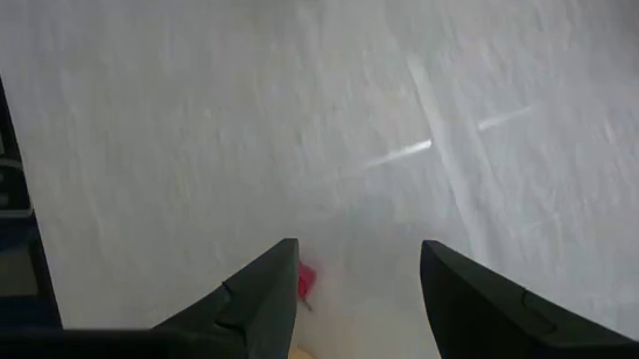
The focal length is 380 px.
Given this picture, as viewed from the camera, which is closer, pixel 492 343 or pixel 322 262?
pixel 492 343

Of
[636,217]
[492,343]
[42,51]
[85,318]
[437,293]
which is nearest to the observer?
[492,343]

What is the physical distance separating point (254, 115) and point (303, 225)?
0.295 ft

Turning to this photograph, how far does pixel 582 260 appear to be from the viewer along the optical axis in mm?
248

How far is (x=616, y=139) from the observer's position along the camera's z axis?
0.252 meters

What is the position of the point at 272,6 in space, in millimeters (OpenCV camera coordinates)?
(-36, -133, 293)

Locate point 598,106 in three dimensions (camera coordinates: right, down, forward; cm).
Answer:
(19.1, -5.0, 25.5)

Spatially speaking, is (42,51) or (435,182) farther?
(42,51)

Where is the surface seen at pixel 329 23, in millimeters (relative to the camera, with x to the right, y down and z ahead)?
(8, -116, 286)

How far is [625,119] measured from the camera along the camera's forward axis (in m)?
0.252

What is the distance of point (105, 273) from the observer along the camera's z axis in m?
0.291

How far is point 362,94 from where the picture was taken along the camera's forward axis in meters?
0.278

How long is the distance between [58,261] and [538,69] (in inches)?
15.20

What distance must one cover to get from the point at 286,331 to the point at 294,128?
0.209 meters

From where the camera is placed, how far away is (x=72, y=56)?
1.024 ft

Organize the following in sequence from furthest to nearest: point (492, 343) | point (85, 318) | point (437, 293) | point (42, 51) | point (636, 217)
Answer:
point (42, 51)
point (85, 318)
point (636, 217)
point (437, 293)
point (492, 343)

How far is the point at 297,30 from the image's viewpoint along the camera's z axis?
0.947ft

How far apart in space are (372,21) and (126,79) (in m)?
0.197

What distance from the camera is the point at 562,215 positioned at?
253 millimetres

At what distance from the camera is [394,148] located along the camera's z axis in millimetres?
271

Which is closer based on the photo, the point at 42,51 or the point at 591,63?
the point at 591,63

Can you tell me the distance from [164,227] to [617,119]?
13.04 inches

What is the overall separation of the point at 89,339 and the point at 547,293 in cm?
28.4
